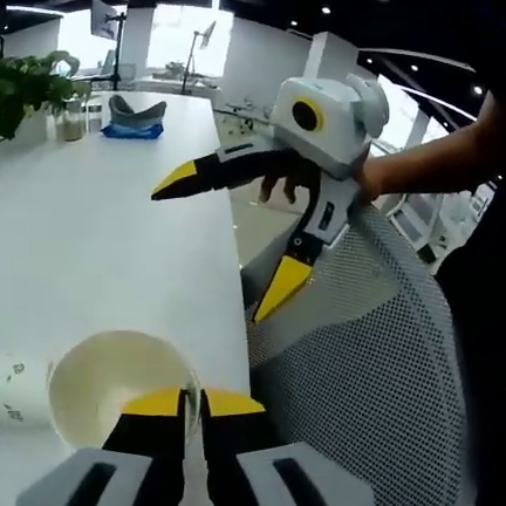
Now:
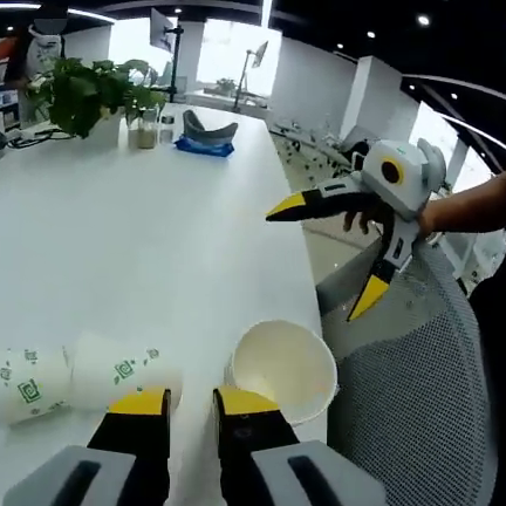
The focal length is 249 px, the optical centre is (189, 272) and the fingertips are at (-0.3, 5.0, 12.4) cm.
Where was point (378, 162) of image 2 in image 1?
[289, 105]
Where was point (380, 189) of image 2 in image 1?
[296, 142]
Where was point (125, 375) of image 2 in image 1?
out of view
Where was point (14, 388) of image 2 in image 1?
out of view
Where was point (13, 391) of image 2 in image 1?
out of view
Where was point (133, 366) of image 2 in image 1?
out of view
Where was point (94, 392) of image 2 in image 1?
out of view
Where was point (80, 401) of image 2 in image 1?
out of view
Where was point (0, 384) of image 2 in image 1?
out of view
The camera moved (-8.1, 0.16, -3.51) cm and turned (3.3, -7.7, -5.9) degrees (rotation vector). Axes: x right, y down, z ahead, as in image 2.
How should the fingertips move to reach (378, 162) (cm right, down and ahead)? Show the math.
In image 1: (289, 105)
Lens distortion: too large to triangulate
Depth ≈ 17.6 cm
Right of the camera ≈ 19.0 cm
Down from the camera ≈ -11.0 cm
Offset = (right, down, depth) − fingertips = (19.0, -11.0, 17.6) − (-0.3, 5.0, 12.4) = (19.3, -16.0, 5.2) cm
Would the fingertips close on that exact spot? no
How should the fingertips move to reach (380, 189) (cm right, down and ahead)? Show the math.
In image 1: (296, 142)
Lens distortion: too large to triangulate
Depth ≈ 19.3 cm
Right of the camera ≈ 20.0 cm
Down from the camera ≈ -8.8 cm
Offset = (right, down, depth) − fingertips = (20.0, -8.8, 19.3) − (-0.3, 5.0, 12.4) = (20.3, -13.8, 6.9) cm
Would the fingertips close on that exact spot? no
